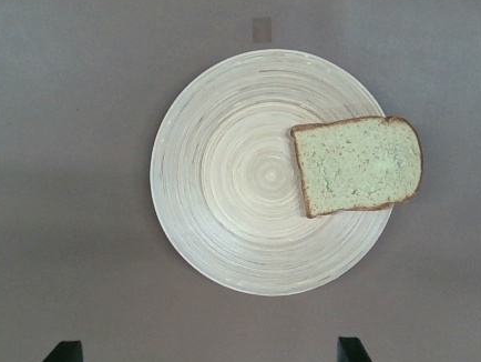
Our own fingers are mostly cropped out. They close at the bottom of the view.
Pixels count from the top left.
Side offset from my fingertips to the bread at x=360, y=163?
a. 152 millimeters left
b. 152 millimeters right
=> b
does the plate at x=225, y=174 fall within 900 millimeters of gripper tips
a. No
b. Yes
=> b
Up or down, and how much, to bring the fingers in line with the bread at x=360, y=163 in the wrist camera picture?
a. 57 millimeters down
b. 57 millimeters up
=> b
